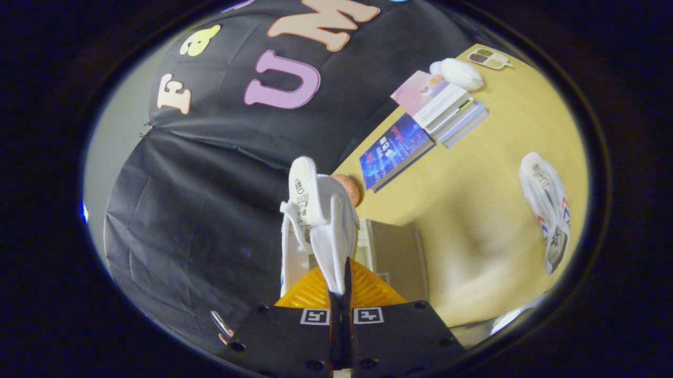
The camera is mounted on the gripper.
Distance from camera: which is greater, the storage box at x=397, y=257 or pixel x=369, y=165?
pixel x=369, y=165
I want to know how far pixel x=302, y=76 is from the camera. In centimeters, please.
51.0 centimeters
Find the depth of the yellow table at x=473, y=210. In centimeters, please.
27.5 centimeters
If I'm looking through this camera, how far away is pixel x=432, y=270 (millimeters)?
306 millimeters
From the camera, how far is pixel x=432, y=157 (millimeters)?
401 millimeters
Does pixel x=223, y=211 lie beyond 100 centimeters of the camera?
no
